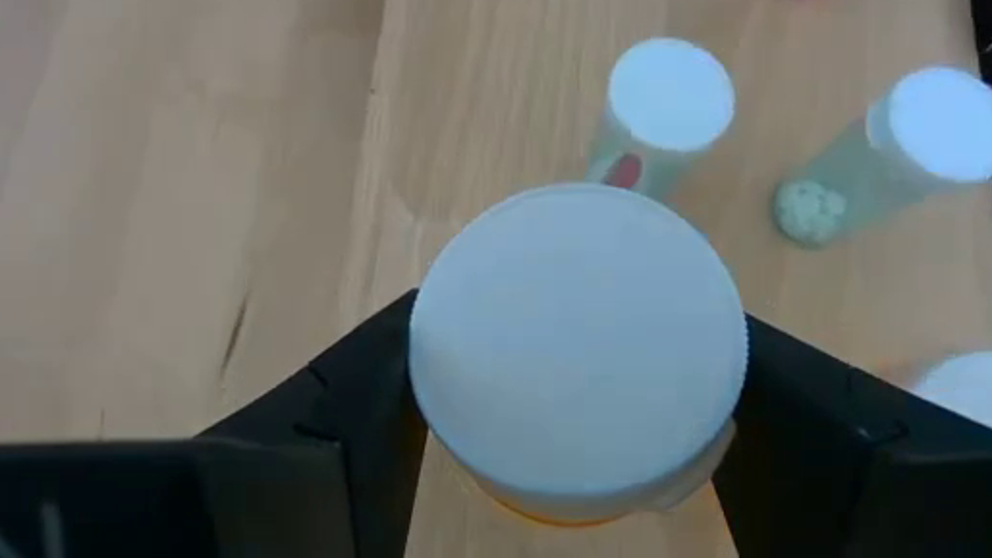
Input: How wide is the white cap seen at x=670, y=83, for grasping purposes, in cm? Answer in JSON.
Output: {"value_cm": 2.6}
